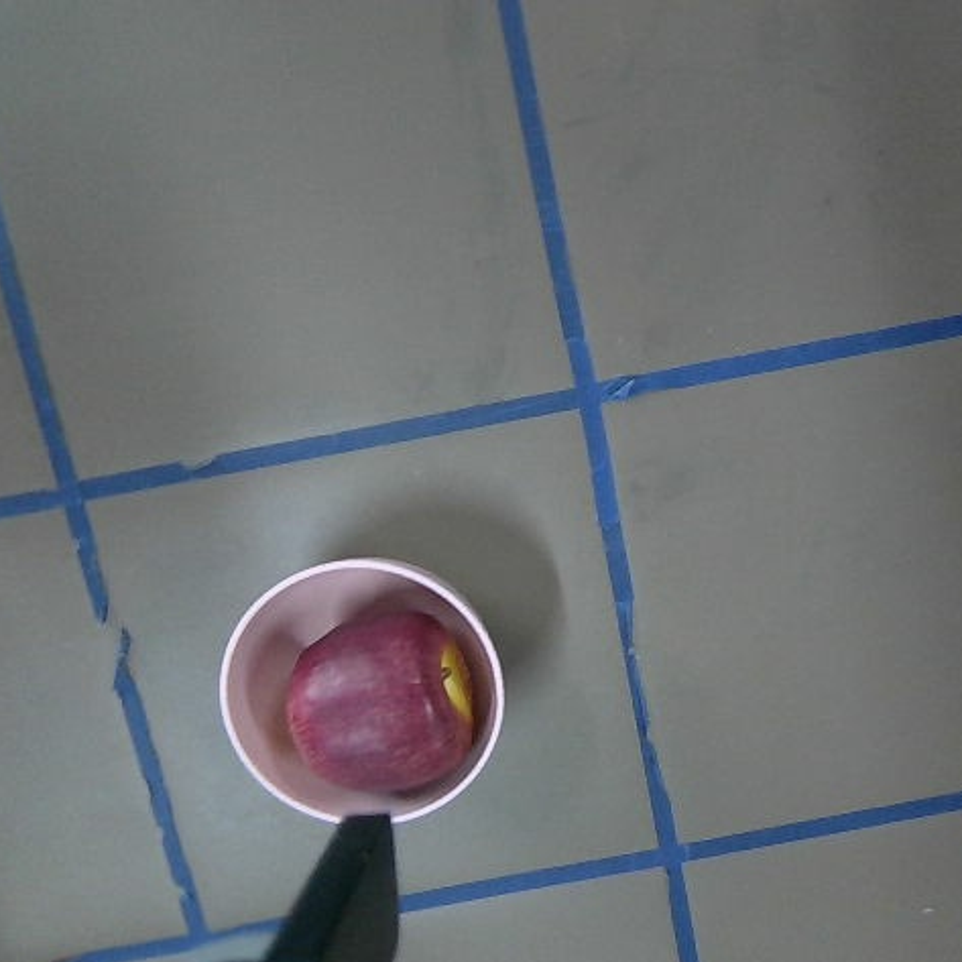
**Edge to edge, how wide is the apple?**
77 millimetres

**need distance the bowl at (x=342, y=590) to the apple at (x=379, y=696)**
70 millimetres

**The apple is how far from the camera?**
385 millimetres

